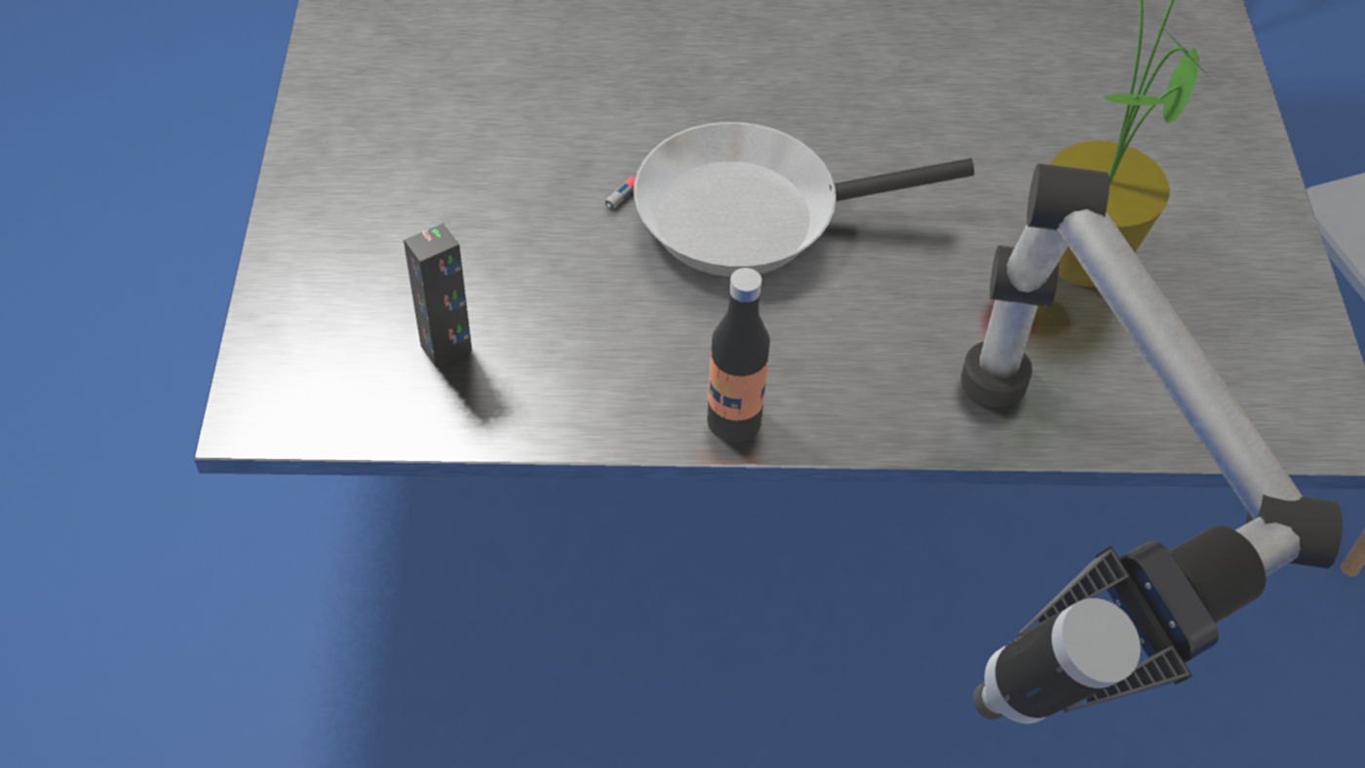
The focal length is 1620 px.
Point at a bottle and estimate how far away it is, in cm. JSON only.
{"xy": [739, 363], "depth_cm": 165.0}
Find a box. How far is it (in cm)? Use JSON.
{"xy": [439, 294], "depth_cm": 172.6}
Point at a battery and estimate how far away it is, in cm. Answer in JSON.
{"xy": [620, 194], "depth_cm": 196.6}
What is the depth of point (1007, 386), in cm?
177.0
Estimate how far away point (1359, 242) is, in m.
2.379
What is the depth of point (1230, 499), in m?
2.650
